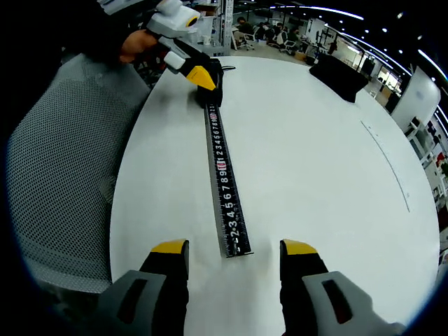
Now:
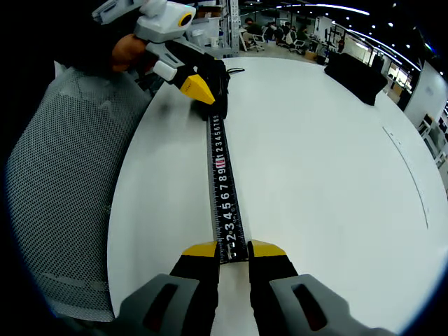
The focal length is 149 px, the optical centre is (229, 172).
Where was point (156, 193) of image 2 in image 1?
[160, 167]
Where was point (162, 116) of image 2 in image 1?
[162, 105]
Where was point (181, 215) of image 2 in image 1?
[184, 184]
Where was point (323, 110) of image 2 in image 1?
[305, 104]
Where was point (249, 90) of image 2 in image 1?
[240, 86]
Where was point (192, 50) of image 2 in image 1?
[191, 47]
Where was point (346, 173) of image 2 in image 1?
[324, 155]
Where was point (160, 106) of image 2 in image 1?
[159, 96]
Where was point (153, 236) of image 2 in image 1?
[158, 204]
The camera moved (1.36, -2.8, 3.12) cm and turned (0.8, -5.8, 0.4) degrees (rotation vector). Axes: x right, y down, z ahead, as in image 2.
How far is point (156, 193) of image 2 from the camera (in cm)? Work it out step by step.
Match in image 1: (160, 167)
Lens distortion: too large to triangulate
Estimated depth ≈ 15.8 cm
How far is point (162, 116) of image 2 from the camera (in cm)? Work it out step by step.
Match in image 1: (162, 105)
Lens distortion: too large to triangulate
Estimated depth ≈ 24.3 cm
